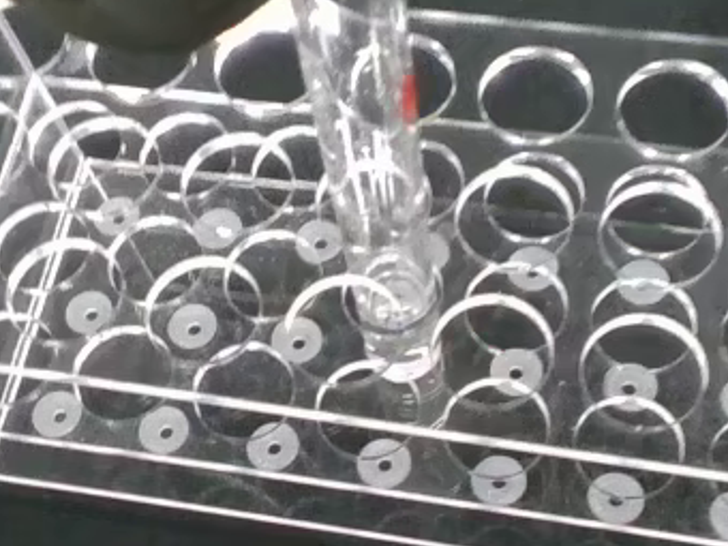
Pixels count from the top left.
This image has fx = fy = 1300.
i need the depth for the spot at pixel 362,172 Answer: 8.2 inches.
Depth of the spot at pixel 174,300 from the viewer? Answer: 11.5 inches.
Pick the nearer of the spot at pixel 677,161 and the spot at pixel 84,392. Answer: The spot at pixel 677,161.
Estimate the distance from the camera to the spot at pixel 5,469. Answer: 11.0 inches.
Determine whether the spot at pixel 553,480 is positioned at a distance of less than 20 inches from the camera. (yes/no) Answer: Yes.
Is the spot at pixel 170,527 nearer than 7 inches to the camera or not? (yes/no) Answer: No.
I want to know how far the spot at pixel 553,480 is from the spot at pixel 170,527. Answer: 3.2 inches.
